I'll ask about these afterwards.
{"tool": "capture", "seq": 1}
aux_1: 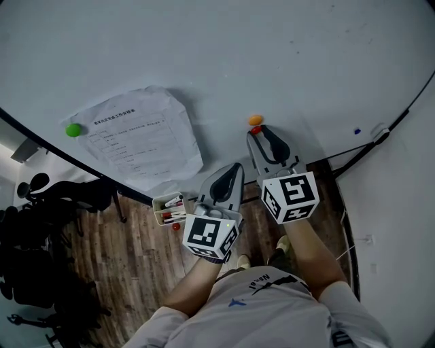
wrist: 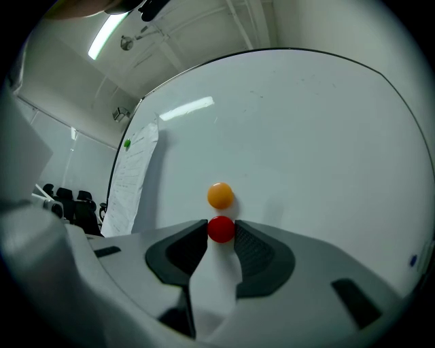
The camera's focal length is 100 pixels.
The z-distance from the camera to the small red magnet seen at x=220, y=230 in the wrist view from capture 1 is 10.3 centimetres.
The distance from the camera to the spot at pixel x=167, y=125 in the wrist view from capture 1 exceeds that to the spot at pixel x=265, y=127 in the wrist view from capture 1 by 7.3 centimetres.
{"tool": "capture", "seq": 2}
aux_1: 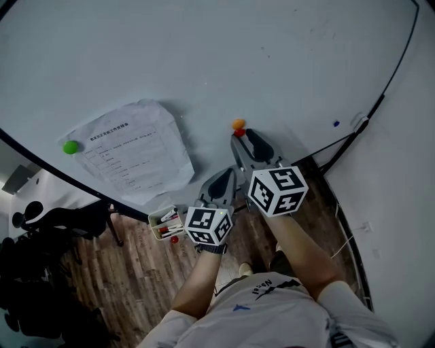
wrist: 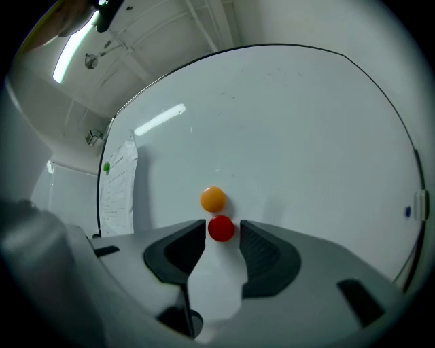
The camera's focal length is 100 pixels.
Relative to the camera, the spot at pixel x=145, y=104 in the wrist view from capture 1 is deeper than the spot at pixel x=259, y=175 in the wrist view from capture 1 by 19.5 centimetres.
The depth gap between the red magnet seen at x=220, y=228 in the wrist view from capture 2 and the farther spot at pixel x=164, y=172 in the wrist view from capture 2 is 4.3 centimetres.
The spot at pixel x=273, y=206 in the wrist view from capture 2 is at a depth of 10.1 centimetres.
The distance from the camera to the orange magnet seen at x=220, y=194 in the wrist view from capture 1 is 10.6 centimetres.
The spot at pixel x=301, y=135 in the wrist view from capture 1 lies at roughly 10.3 centimetres from the camera.
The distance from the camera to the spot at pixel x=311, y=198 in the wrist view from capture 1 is 8.4 centimetres.
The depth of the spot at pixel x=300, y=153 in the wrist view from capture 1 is 9.9 centimetres.
